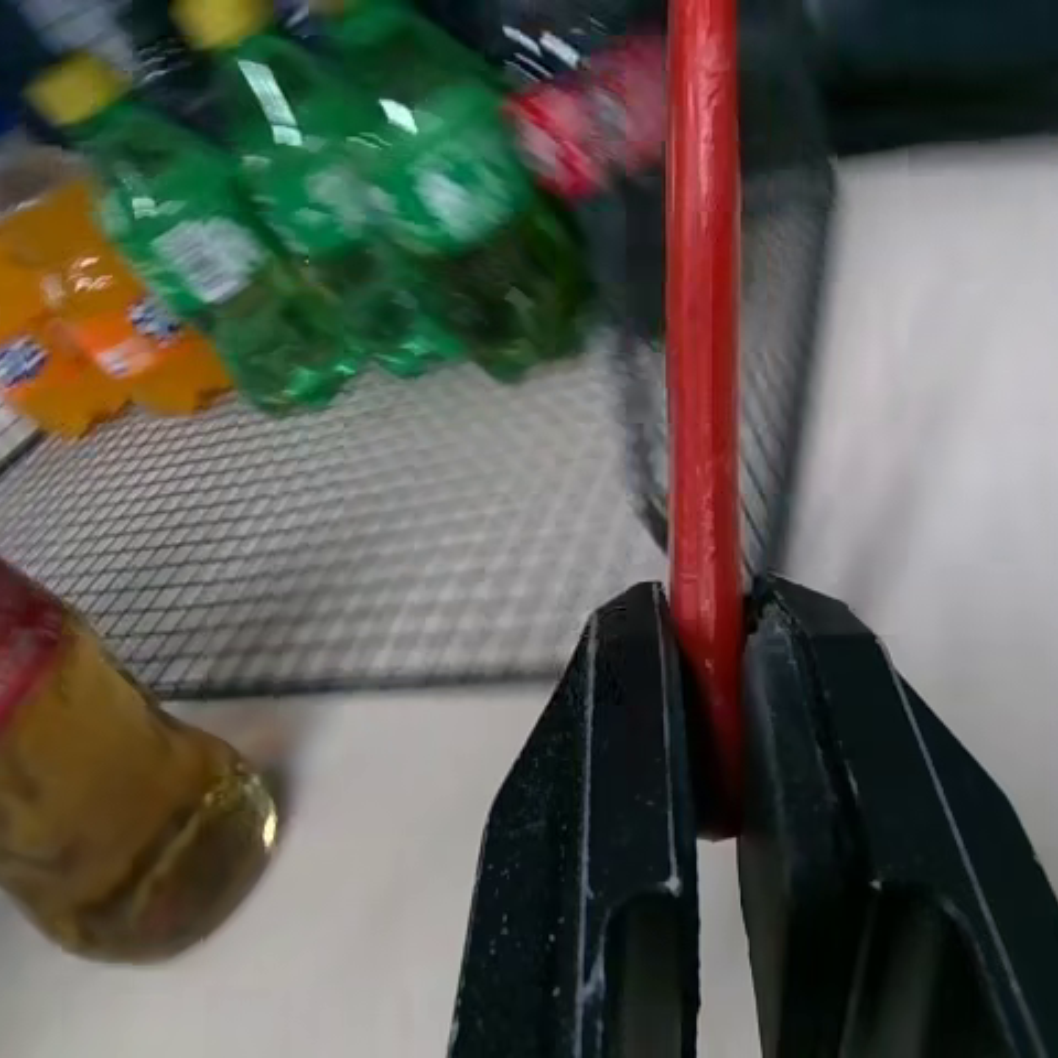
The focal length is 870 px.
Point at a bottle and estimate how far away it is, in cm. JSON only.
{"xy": [181, 221], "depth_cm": 33.3}
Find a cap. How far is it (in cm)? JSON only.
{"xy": [80, 87], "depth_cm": 31.1}
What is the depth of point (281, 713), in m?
0.253
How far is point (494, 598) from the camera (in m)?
0.254
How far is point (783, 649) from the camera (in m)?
0.079
